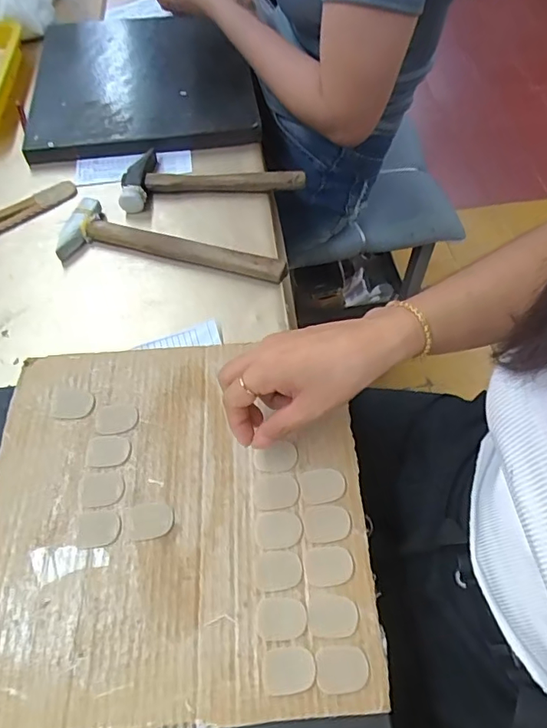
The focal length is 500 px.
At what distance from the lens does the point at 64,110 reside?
0.639m

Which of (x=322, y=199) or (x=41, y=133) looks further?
(x=322, y=199)

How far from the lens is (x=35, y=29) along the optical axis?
74.1cm

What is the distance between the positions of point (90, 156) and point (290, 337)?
435 millimetres

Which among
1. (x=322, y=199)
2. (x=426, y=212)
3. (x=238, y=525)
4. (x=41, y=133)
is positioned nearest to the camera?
(x=238, y=525)

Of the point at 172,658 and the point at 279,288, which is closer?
the point at 172,658

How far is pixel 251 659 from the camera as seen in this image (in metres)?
0.345

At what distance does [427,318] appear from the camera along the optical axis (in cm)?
35.0

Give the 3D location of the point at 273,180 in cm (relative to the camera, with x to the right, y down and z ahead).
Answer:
(0.0, -21.8, 58.2)

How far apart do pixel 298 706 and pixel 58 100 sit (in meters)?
0.704

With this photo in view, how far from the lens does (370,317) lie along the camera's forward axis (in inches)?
14.00

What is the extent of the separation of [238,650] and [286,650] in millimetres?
33

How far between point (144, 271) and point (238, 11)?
338mm

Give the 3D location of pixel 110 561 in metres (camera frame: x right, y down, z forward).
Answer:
(-0.118, 0.143, 0.376)

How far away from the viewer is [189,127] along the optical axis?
61.7 centimetres

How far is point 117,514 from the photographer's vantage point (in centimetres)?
39.1

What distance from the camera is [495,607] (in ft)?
1.118

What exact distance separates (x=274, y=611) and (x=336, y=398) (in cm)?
15.4

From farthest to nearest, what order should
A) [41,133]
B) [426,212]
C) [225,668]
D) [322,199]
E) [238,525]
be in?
[426,212]
[322,199]
[41,133]
[238,525]
[225,668]

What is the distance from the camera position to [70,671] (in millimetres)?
345

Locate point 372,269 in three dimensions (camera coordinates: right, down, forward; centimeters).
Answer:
(24.2, -23.1, 119.9)

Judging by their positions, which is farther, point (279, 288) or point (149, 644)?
point (279, 288)

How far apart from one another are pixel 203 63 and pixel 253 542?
2.118 ft
